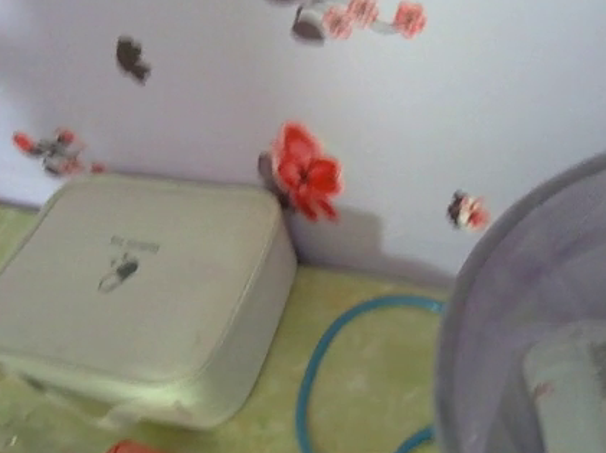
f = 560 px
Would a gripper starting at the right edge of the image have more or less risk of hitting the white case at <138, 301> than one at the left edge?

less

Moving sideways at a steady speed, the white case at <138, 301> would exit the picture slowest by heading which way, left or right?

right

